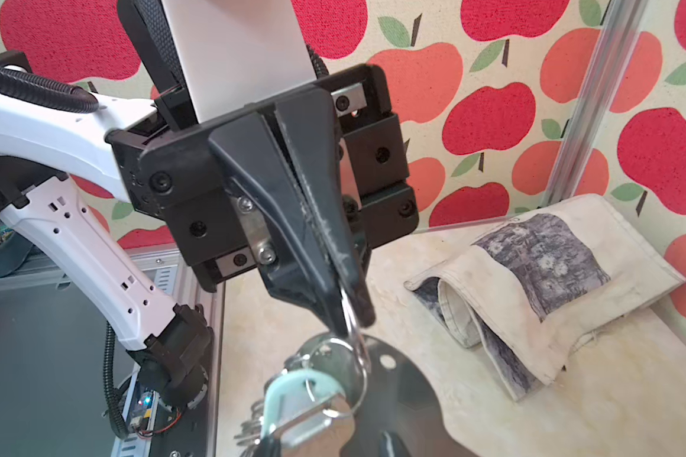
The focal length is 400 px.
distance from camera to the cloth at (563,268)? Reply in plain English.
Looks like 62.8 centimeters.
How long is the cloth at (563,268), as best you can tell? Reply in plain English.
around 34.8 centimeters
